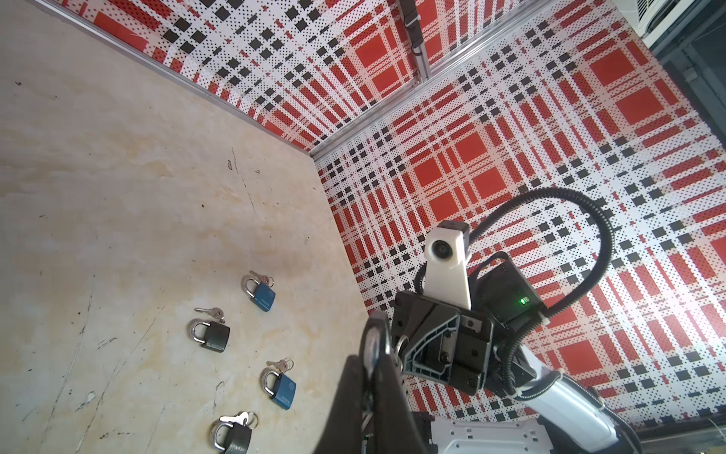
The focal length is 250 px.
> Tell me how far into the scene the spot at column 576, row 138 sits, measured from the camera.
The spot at column 576, row 138 is at a depth of 67.3 cm.
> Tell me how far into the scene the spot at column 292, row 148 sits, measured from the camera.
The spot at column 292, row 148 is at a depth of 78.3 cm.
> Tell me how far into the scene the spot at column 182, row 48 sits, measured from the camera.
The spot at column 182, row 48 is at a depth of 50.6 cm.
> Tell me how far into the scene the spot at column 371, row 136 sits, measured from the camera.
The spot at column 371, row 136 is at a depth of 89.2 cm.
